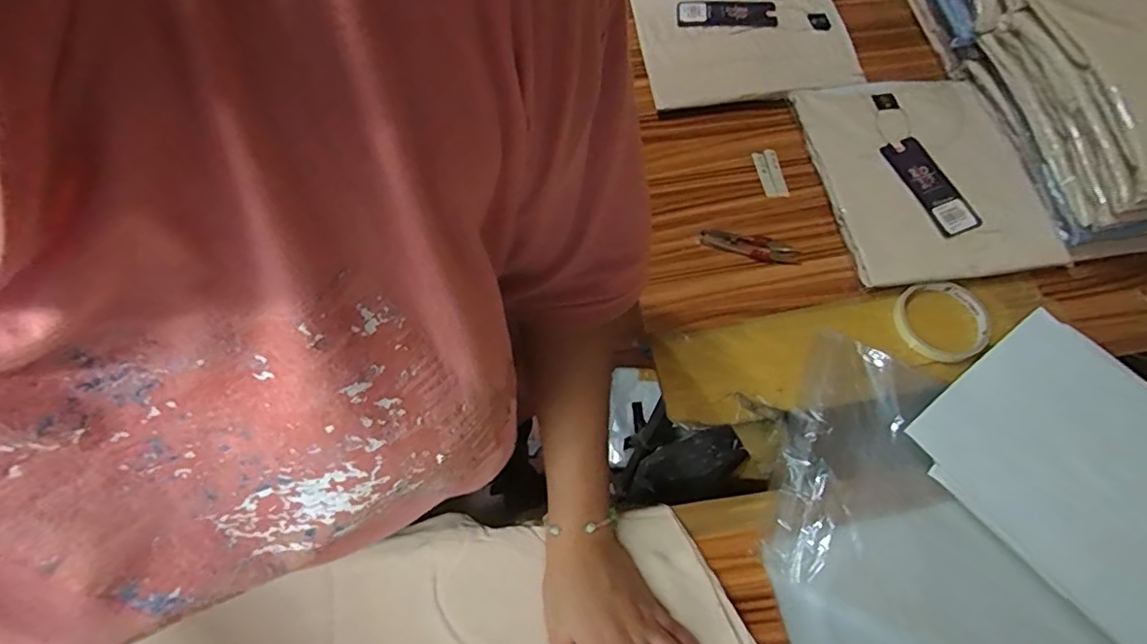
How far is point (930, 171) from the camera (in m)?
0.580
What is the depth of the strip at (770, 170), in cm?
61.7
